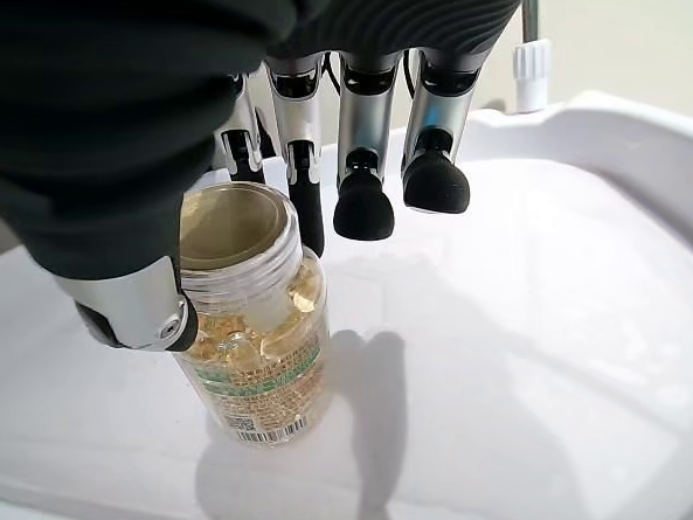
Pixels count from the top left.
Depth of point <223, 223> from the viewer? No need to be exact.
~10 centimetres.
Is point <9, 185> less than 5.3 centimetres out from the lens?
Yes.
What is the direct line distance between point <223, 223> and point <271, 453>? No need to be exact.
~9 centimetres.
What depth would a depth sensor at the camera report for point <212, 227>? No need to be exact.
~10 centimetres.
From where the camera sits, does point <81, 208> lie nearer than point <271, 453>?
Yes.
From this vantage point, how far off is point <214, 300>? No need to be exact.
~9 centimetres.
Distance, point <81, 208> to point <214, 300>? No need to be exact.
~6 centimetres.
